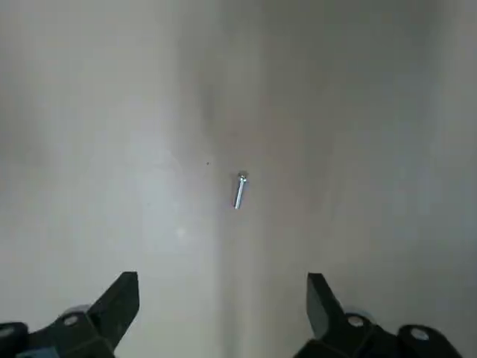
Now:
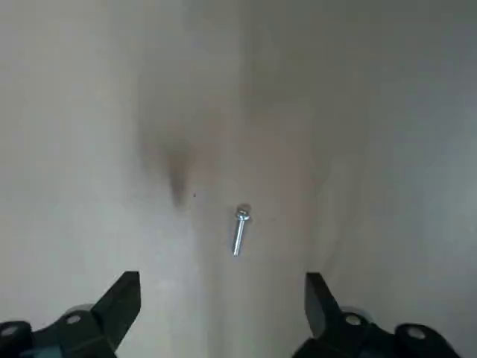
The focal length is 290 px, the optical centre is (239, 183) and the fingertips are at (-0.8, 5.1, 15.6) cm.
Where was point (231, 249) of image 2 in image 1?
[232, 205]
